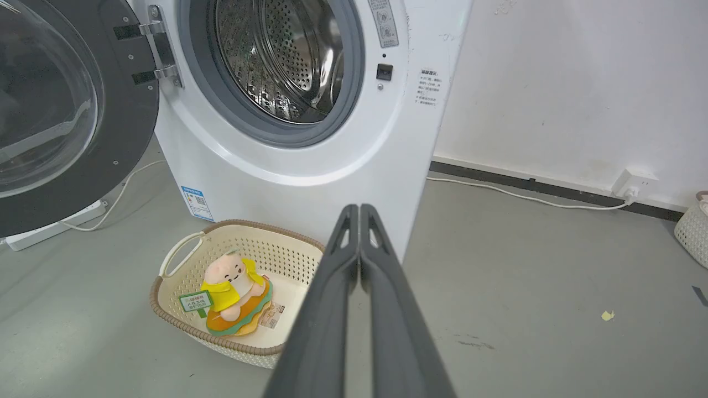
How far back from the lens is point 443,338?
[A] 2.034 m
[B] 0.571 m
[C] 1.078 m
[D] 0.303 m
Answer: B
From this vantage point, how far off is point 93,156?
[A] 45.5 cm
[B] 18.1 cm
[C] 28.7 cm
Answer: A
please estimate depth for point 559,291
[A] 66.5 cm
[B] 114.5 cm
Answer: A
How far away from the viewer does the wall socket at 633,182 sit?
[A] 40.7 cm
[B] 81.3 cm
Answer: B
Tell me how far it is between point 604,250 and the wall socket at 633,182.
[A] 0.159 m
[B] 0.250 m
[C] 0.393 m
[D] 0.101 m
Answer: B
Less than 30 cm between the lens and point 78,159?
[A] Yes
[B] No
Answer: B
